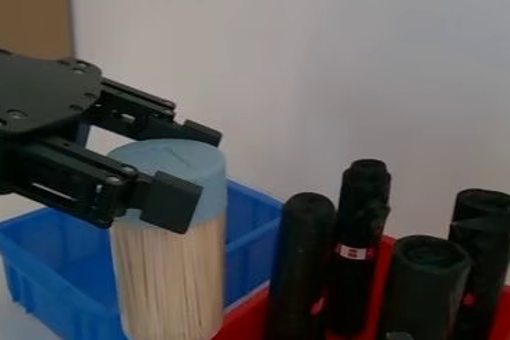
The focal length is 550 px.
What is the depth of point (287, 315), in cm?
38.0
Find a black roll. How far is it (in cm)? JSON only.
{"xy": [294, 332], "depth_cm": 38.6}
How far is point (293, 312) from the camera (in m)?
0.378
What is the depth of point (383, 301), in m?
0.338
